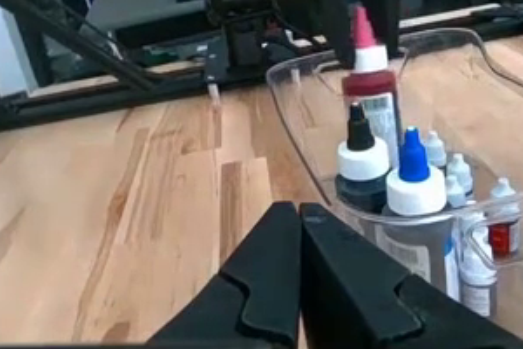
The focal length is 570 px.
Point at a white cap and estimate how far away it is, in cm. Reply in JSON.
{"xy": [361, 163], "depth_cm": 30.8}
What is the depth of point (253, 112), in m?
0.662
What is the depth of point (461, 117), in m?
0.550
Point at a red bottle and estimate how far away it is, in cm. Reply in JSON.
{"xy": [372, 81], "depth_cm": 34.9}
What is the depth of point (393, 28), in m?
0.362
